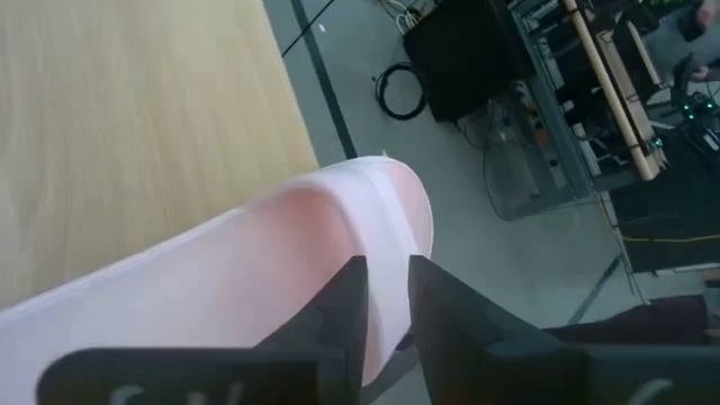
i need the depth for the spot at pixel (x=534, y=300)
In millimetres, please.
approx. 2452 millimetres

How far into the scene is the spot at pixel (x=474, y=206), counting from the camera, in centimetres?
approx. 230.1 centimetres

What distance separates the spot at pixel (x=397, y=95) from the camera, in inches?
approx. 81.0 inches

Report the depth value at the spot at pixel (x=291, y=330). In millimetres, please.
approx. 63 millimetres

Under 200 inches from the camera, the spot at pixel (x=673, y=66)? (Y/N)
Y

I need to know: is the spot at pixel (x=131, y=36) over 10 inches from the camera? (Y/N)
N

